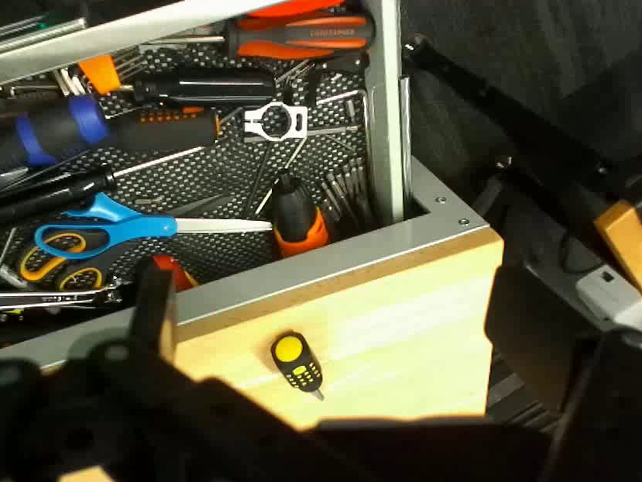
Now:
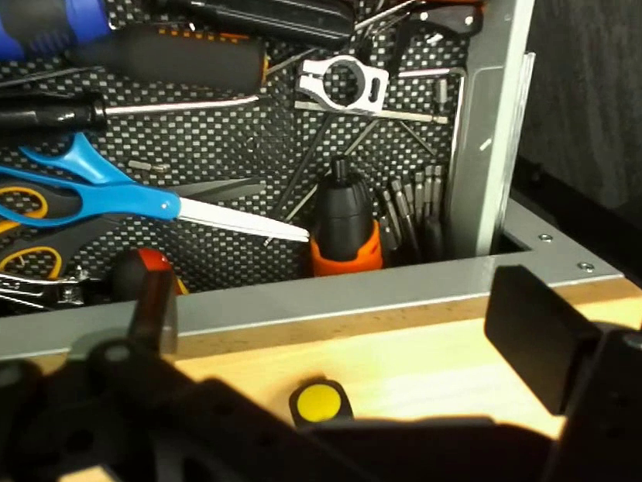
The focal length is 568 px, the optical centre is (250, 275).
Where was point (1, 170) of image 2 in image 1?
[50, 226]
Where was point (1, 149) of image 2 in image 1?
[49, 215]
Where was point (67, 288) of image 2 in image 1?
[109, 292]
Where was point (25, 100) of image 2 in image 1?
[61, 182]
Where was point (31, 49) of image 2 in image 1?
[60, 156]
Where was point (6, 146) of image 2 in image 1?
[51, 212]
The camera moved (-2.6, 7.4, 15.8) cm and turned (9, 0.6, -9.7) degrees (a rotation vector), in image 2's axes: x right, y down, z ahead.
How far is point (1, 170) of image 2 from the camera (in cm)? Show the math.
Same point in image 1: (50, 226)
Lens distortion: small
Corrected for the turn = (50, 226) rotated by (-9, -0.6, 9.7) degrees = (48, 281)
Shift in y = 281 - 170 = 111 px
Pixels from centre = 281 - 275 = 6 px
Depth = (focal length · move down - pixels from centre · move ahead) / shift = (568 · 7.4 - 6 · 15.8) / 111 = (4203.2 - 94.8) / 111 = 4108.4 / 111 = 37.0 cm
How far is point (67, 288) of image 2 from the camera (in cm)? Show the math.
Same point in image 1: (109, 292)
Lens distortion: small
Corrected for the turn = (109, 292) rotated by (-9, -0.6, 9.7) degrees = (92, 357)
Shift in y = 357 - 288 = 69 px
Pixels from centre = 357 - 275 = 82 px
Depth = (focal length · move down - pixels from centre · move ahead) / shift = (568 · 7.4 - 82 · 15.8) / 69 = (4203.2 - 1295.6) / 69 = 2907.6 / 69 = 42.1 cm
